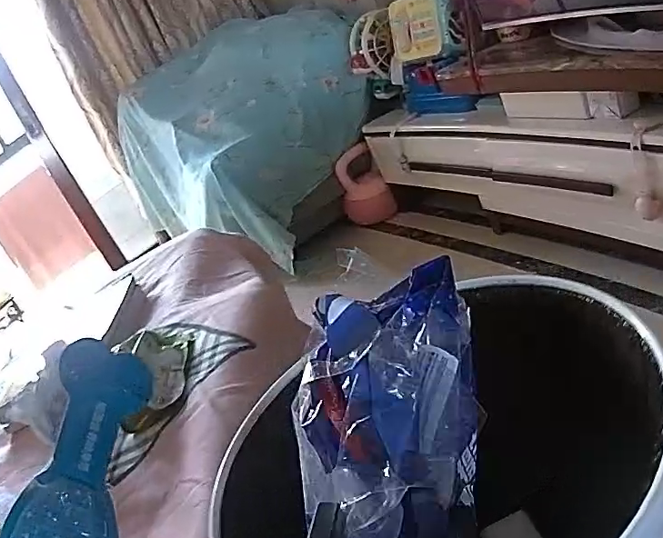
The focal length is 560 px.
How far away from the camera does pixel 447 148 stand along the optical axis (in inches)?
55.25

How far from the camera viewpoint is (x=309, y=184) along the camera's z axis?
5.799ft

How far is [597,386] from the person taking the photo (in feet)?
0.788

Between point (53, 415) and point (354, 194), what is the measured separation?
4.851 feet

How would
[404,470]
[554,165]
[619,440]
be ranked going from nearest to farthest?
[404,470] < [619,440] < [554,165]

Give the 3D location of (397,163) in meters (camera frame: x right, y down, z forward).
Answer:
(0.193, -0.321, 1.659)

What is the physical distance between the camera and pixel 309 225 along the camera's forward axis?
6.045 ft

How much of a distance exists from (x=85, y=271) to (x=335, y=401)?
11.650 feet

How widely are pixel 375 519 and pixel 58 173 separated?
2.717 m

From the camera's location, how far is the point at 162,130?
6.464ft

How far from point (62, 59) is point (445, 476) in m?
2.597

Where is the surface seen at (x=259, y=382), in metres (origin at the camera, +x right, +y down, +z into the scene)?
(-0.048, 0.073, 0.360)

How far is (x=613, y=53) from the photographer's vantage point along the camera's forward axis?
88.7 centimetres

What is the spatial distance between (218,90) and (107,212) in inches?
43.31

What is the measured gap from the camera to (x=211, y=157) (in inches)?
66.29

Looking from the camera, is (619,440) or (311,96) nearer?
(619,440)

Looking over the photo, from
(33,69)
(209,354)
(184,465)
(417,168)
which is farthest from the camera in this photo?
(33,69)

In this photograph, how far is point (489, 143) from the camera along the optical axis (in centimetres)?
124.4

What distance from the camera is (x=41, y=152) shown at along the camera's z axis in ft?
7.805

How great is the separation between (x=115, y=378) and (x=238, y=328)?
0.244 m

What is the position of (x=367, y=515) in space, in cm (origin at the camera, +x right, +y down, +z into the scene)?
(0.7, 5.1, 10.7)

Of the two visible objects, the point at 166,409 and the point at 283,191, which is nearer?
the point at 166,409

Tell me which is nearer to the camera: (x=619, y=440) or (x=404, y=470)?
(x=404, y=470)
